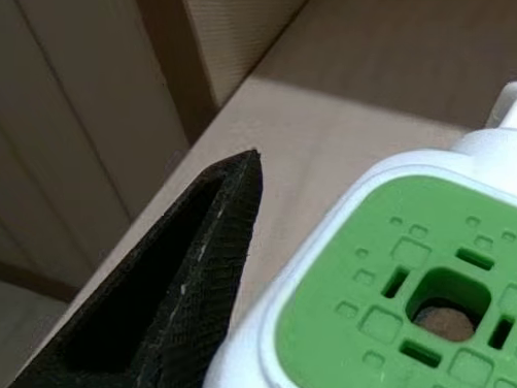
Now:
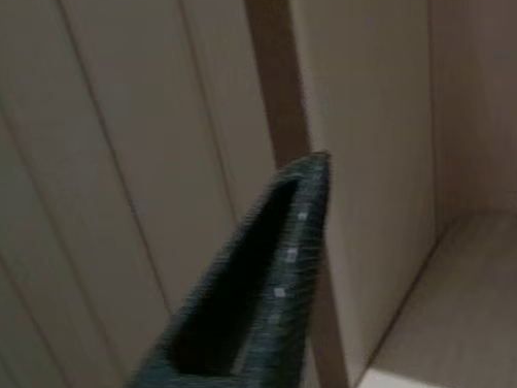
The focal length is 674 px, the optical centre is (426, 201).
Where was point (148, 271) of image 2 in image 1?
[25, 32]
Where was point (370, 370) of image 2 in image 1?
[249, 81]
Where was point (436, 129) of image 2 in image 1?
out of view
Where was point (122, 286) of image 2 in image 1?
out of view
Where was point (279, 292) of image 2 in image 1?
on the gripper
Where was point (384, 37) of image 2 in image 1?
out of view
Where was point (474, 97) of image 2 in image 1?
out of view
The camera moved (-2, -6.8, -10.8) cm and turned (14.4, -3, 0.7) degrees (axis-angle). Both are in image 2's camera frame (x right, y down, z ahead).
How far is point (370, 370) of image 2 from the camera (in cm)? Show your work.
Match in image 1: (249, 81)
Lens distortion: small
Corrected for the turn = (249, 81) rotated by (-14.4, 3, -0.7) degrees = (288, 254)
Shift in y = 254 - 370 = -116 px
Pixels from centre = 254 - 201 = 53 px
Depth = (focal length * move down - pixels from centre * move ahead) / shift = (674 * (-6.8) - 53 * (-10.8)) / (-116) = (-4583.2 - (-572.4)) / (-116) = -4010.8 / (-116) = 34.6 cm
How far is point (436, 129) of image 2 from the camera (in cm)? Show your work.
Match in image 1: out of view, so can't triangulate
Depth by eye ~ 38.9 cm
